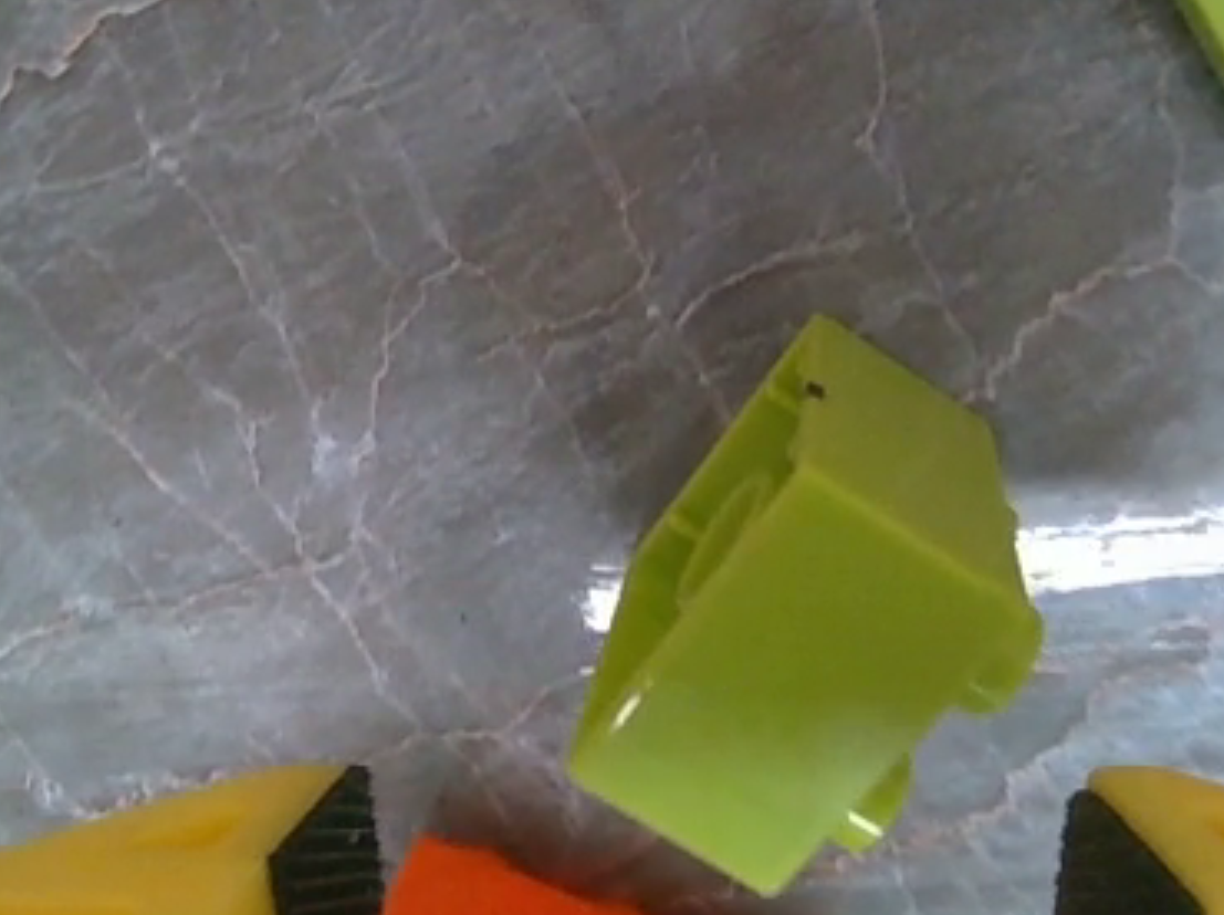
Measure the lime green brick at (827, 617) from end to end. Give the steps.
Real size ≈ 4.3 cm
Opposite edges: (665, 834), (980, 416)
Apparent size = √((980 - 665)² + (834 - 416)²) = 523 px
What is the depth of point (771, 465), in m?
0.094
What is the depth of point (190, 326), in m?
0.122
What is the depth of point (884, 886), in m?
0.136
